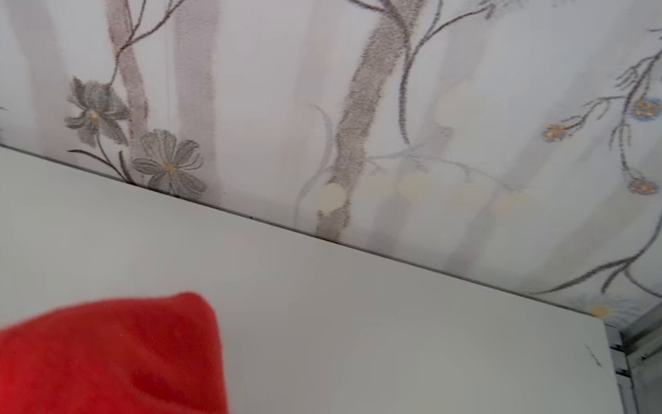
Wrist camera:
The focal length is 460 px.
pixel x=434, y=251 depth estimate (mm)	582
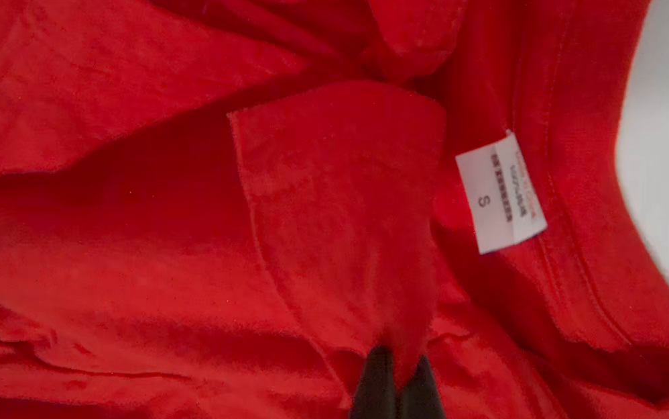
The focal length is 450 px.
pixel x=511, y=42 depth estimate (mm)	106
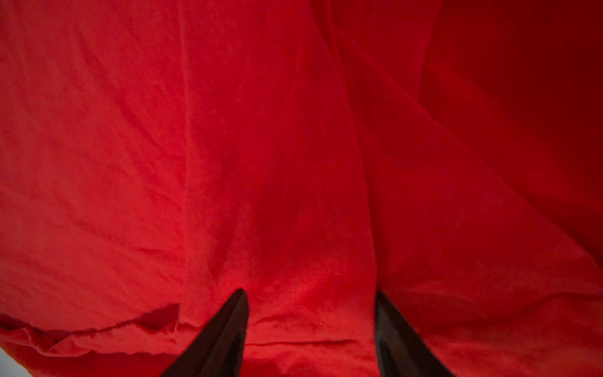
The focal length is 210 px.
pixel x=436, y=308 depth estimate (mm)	88
